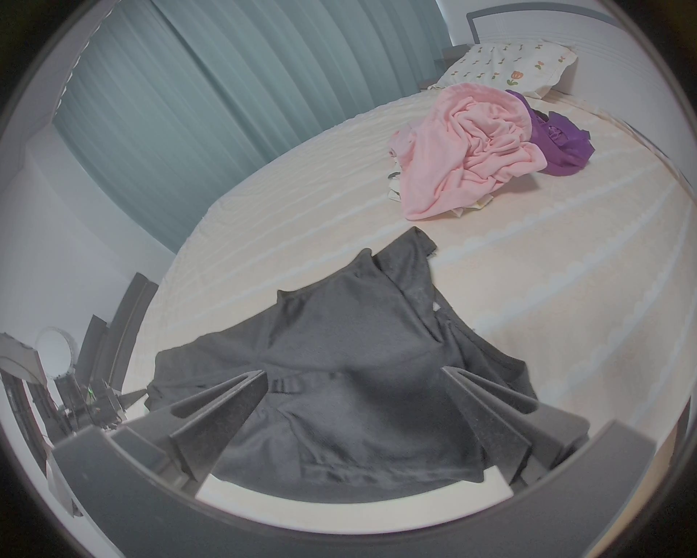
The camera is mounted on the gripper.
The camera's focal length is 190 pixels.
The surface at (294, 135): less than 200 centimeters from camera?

Yes.

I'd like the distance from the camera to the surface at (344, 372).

Approximately 15.3 centimeters.

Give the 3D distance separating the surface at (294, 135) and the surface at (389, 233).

Approximately 138.3 centimeters.

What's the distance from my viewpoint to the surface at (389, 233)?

Approximately 23.8 centimeters.

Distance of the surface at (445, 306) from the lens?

Approximately 15.5 centimeters.

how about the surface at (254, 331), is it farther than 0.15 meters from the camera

Yes.

